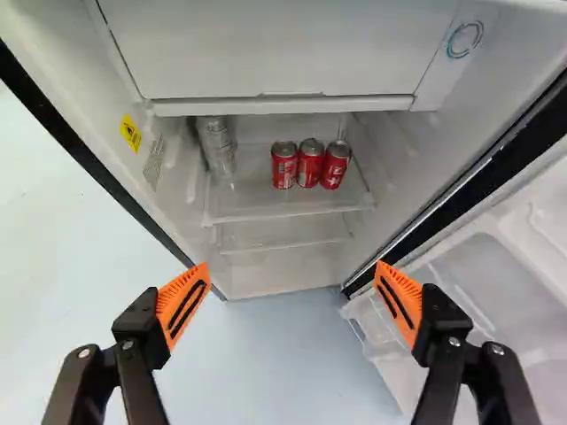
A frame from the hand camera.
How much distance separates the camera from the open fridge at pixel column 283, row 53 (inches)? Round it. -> 9 inches.
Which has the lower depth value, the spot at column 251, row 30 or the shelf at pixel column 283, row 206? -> The spot at column 251, row 30.
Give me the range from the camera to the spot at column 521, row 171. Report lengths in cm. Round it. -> 20 centimetres.
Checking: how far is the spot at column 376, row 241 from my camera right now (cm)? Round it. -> 52 centimetres.
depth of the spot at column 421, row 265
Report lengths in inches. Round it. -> 13 inches.
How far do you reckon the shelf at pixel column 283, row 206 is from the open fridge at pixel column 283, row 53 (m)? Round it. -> 0.30 metres.
